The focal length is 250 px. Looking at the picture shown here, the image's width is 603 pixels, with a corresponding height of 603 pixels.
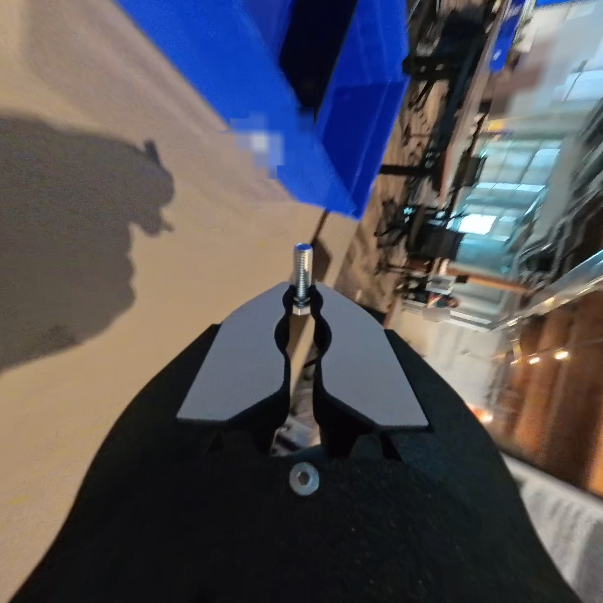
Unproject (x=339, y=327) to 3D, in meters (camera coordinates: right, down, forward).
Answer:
(0.015, 0.010, 0.096)

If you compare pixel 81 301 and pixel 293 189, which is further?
pixel 293 189

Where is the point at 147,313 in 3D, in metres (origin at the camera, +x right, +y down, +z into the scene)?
(-0.144, 0.012, 0.237)

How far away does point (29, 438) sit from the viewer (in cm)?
18.7

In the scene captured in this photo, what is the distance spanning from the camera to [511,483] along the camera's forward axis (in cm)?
5.4

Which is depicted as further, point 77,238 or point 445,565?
point 77,238

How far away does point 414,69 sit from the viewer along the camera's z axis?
8.183 feet

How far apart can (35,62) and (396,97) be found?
381 mm

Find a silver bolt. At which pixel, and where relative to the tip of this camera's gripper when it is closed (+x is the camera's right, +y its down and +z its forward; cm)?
[302, 270], offset (0.0, -0.7, -2.1)

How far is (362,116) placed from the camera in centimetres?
36.5

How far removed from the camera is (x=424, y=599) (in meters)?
0.037

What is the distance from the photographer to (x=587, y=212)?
4.802 metres

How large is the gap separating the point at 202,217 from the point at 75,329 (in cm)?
14.5

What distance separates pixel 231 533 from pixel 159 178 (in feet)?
0.809

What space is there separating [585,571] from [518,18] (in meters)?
3.531

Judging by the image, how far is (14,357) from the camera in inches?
6.61

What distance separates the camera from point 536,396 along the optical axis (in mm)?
4866

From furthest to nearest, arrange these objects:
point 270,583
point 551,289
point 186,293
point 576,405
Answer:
1. point 551,289
2. point 576,405
3. point 186,293
4. point 270,583
